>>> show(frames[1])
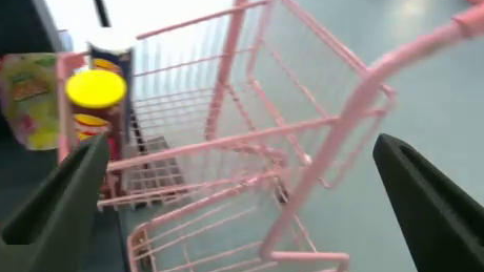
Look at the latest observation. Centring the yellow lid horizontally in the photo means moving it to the right.
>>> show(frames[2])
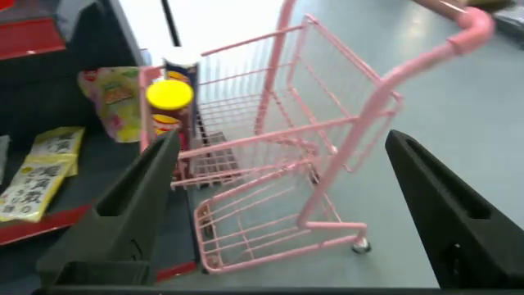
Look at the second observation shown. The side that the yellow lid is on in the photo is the left.
